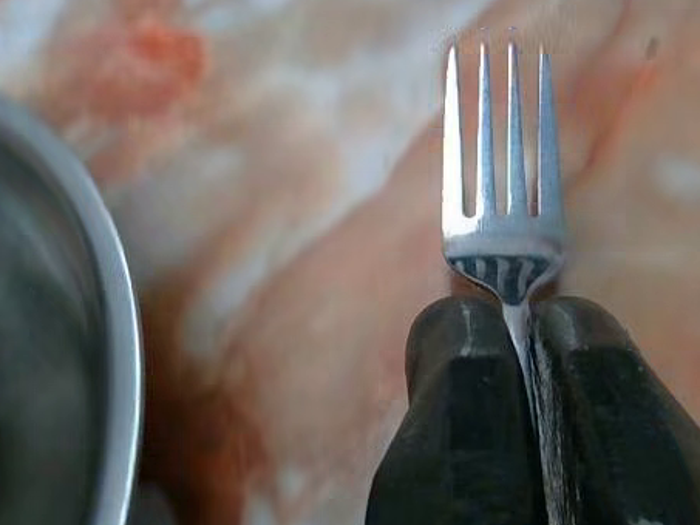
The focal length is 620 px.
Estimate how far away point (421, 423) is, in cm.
7.0
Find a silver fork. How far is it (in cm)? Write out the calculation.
Location: (512, 252)
Edges: (442, 226), (564, 226)
Apparent size = 564 − 442 = 122 px
Physical size ≈ 2.6 cm
Depth = focal length × physical size / apparent size = 620 × 2.6 / 122 = 13.2 cm
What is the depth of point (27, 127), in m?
0.128
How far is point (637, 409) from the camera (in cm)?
6.6
